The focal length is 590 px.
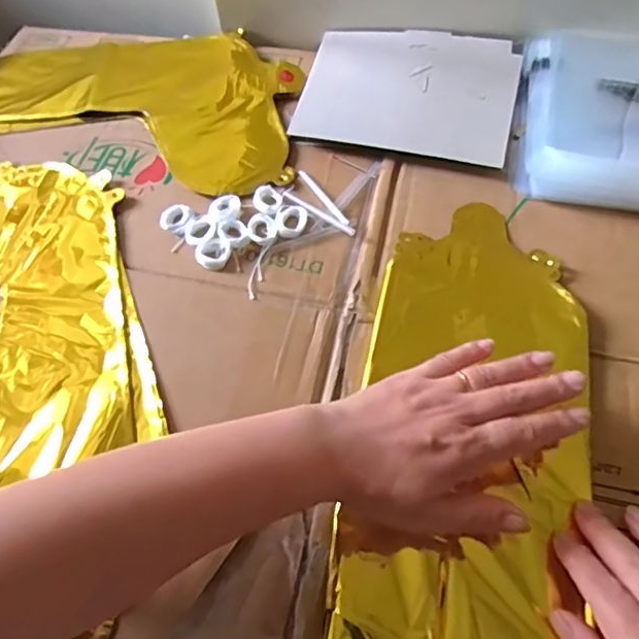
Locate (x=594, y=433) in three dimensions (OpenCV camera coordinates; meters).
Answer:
(0.176, 0.072, 0.395)

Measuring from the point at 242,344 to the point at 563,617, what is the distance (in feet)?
0.839

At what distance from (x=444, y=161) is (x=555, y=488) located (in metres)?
0.290

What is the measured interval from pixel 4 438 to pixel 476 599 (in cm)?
32.0

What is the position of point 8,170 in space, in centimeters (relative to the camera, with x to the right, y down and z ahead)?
(-30.1, -14.4, 54.3)

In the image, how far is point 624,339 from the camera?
431 millimetres

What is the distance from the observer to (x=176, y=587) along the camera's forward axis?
13.88 inches

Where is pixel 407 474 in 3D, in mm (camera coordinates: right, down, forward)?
(47, 83, 325)

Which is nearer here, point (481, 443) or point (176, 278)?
point (481, 443)

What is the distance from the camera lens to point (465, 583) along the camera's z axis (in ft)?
1.166

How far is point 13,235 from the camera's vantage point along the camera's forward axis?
1.643 feet

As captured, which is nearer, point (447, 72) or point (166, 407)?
point (166, 407)

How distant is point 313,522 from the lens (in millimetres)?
374

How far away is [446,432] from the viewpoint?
1.101ft

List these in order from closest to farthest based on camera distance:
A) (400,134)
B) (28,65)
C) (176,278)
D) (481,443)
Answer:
(481,443) → (176,278) → (400,134) → (28,65)

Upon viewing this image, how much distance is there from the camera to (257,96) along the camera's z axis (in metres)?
0.581

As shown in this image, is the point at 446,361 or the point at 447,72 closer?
the point at 446,361

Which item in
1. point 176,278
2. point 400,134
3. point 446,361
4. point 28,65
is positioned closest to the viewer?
point 446,361

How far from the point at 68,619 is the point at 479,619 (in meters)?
0.220

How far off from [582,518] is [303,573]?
167 mm

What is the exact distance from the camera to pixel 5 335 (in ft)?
1.431

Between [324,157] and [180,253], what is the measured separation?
0.164 m

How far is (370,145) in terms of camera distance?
1.784 feet
